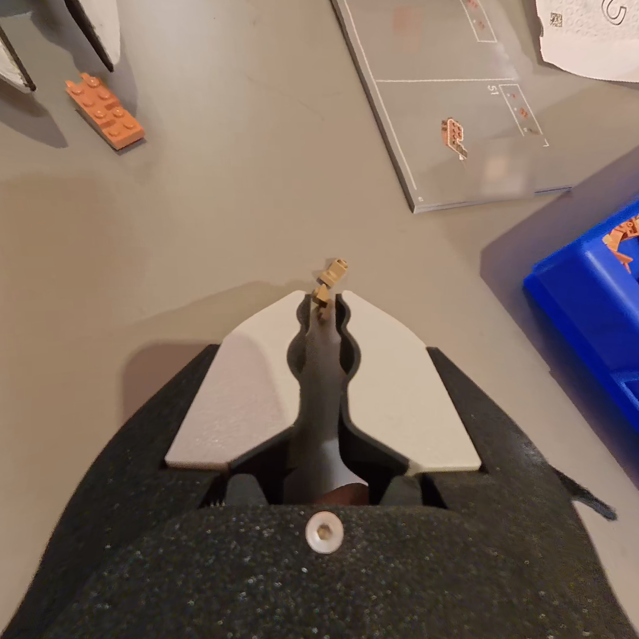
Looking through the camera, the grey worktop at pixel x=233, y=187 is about 16.6 cm away.
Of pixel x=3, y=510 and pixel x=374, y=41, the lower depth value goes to pixel x=3, y=510.
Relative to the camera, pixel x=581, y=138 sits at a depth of 23.0 cm.
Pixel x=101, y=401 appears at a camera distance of 12.9 cm.
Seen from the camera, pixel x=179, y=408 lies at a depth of 7.5 cm.
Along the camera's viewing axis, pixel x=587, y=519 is 15.4 cm out.
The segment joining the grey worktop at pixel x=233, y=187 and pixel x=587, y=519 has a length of 24.7 cm.
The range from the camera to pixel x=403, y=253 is 17.5 cm.
